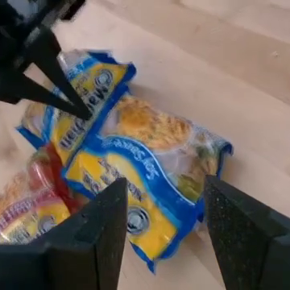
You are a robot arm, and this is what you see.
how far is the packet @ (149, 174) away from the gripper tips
Approx. 9.8 centimeters.
